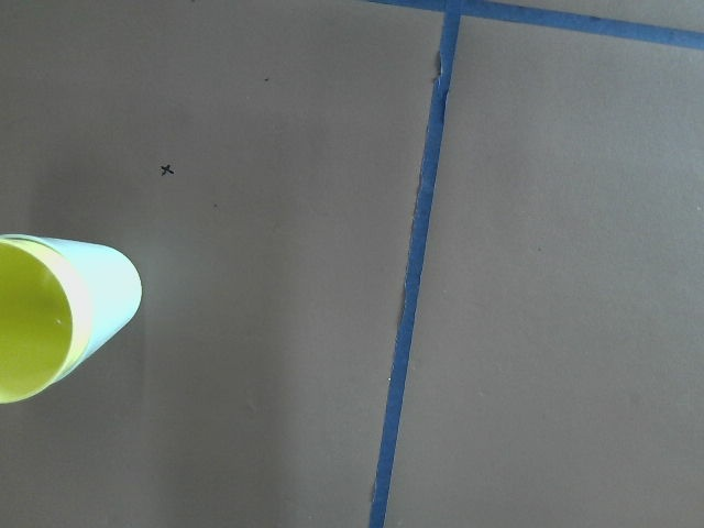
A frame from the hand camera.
Which of these is closer to the viewer: the green cup located at (110, 288) or the spot at (433, 404)?

the green cup located at (110, 288)

Please tell me the depth of the spot at (688, 17) as seen from the camera. No need to be exact.

317 millimeters

Calculate the distance from the spot at (660, 141) to the spot at (688, 17). No need to be exact.

78 millimeters

Where along the depth axis is the spot at (40, 228), counting from the camera? No need to be exact.

323 millimeters

